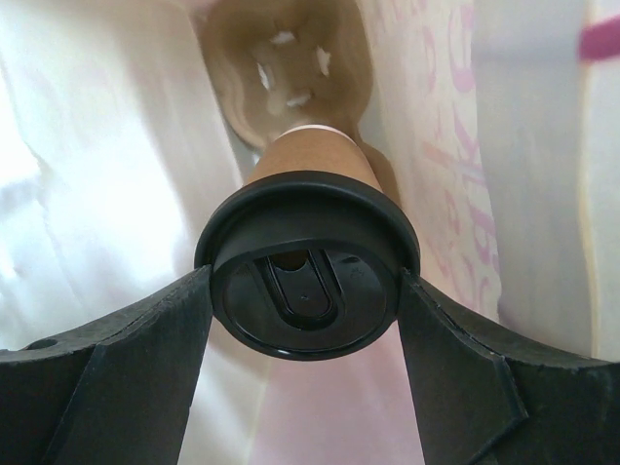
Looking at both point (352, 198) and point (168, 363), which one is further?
point (352, 198)

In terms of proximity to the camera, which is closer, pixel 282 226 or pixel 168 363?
pixel 168 363

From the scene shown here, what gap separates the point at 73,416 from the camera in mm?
66

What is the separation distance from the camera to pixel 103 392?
7.4cm

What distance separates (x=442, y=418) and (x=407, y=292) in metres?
0.042

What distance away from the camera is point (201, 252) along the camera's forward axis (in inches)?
5.78

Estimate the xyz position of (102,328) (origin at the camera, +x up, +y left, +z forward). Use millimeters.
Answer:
(-22, 47, 88)

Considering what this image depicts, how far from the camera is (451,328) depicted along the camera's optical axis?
0.285ft

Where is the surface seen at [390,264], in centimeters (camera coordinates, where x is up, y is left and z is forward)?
(-1.1, -2.8, 13.2)

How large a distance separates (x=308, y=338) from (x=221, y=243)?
0.172 feet

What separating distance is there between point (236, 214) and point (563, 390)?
11.2 cm

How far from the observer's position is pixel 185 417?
119 mm

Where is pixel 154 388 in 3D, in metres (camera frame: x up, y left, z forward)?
(-0.039, 0.039, 0.097)

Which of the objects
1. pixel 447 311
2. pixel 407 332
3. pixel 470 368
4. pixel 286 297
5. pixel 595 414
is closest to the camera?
pixel 595 414

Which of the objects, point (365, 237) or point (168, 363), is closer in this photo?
point (168, 363)

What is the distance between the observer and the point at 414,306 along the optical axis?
0.117 metres

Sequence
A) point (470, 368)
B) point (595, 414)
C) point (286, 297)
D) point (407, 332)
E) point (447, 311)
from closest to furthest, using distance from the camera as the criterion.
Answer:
point (595, 414), point (470, 368), point (447, 311), point (407, 332), point (286, 297)

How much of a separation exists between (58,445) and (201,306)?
0.068 metres

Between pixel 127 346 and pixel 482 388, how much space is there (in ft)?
0.238

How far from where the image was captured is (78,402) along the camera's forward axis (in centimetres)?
6.7

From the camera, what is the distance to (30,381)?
5.6 centimetres

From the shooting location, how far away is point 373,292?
142 millimetres
